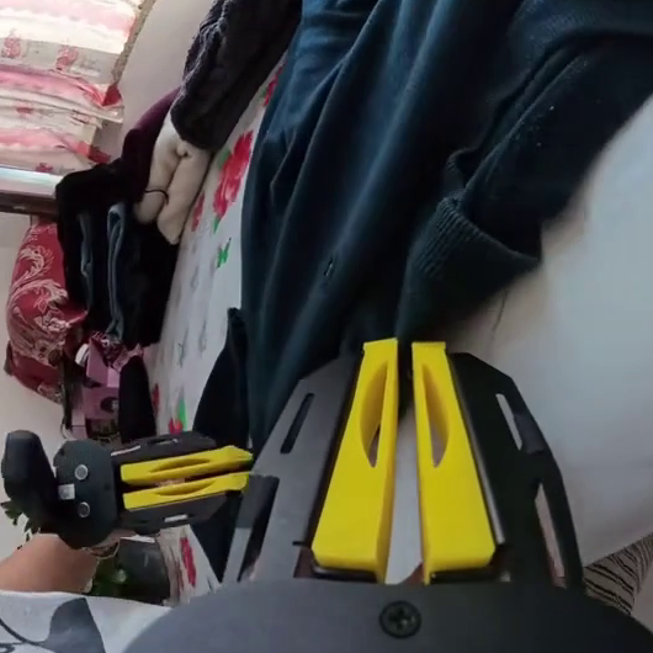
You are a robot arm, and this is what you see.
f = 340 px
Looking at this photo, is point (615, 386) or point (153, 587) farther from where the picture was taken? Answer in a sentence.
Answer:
From the camera's viewpoint, the farther of point (615, 386) and point (153, 587) is point (153, 587).
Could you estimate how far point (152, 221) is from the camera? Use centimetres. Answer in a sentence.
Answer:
In camera coordinates, point (152, 221) has a depth of 82.1 cm.
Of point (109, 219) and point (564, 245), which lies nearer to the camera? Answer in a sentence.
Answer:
Out of point (109, 219) and point (564, 245), closest to the camera is point (564, 245).
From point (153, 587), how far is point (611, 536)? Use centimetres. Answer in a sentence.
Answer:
A straight line from point (153, 587) to point (611, 536) would be 109.4 cm long.
